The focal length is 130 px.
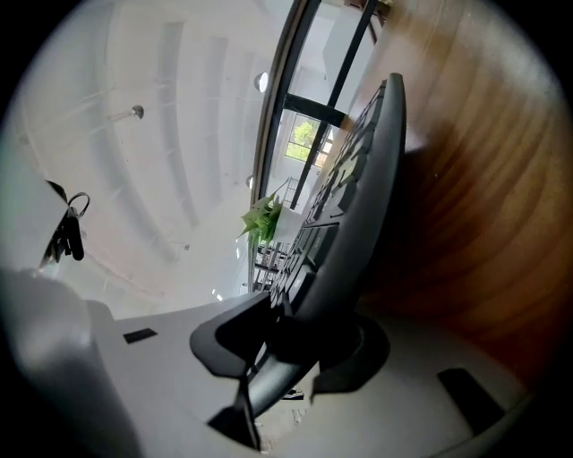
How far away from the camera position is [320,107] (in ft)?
1.239

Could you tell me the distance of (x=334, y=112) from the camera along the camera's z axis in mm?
379

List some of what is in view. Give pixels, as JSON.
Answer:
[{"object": "keyboard", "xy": [354, 201]}]
